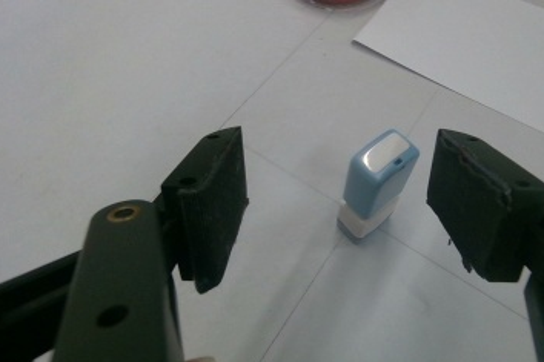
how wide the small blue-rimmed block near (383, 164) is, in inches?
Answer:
1.3 in.
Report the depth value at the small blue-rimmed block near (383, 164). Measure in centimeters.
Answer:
11.2 cm.
